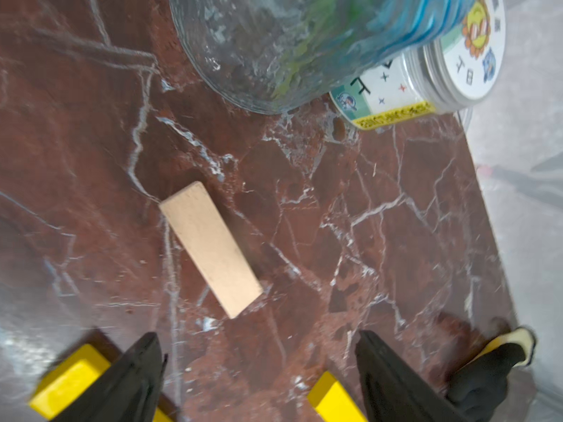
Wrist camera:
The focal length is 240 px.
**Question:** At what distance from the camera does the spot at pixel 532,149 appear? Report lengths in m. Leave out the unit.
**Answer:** 0.333

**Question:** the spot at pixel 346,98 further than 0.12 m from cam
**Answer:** yes

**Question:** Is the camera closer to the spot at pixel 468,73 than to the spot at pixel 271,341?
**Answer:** yes

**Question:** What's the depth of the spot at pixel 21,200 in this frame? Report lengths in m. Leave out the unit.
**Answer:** 0.111

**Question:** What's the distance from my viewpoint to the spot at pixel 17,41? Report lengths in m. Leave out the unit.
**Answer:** 0.105

